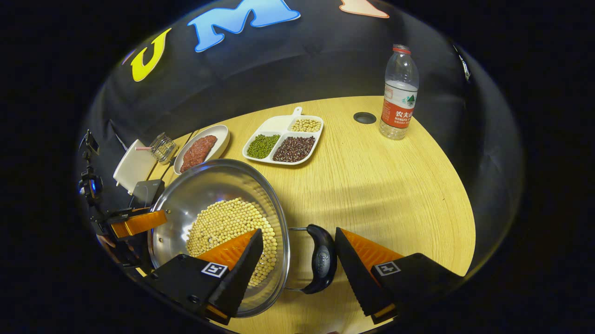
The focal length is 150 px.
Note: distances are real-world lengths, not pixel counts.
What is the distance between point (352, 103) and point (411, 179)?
30.8 cm

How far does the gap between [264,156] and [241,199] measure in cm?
10.5

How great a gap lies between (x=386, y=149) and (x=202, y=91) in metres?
0.607

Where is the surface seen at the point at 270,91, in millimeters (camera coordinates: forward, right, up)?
(416, -92, 291)

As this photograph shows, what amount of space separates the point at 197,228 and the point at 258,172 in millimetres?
185

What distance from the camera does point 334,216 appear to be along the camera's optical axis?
0.187 m

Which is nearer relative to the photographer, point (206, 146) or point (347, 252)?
point (347, 252)

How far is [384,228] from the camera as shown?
15.6cm

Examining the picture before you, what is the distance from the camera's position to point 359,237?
0.116 metres

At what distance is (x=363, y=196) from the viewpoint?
195 mm

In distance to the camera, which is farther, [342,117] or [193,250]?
[342,117]

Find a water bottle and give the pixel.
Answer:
(399, 93)

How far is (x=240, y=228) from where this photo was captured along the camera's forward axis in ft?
0.655

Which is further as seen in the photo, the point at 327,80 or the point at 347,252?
the point at 327,80

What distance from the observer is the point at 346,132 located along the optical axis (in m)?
0.292

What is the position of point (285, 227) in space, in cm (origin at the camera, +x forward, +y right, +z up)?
(12.4, -1.2, -5.7)

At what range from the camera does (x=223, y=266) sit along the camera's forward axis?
0.216ft

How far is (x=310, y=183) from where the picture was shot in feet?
0.759
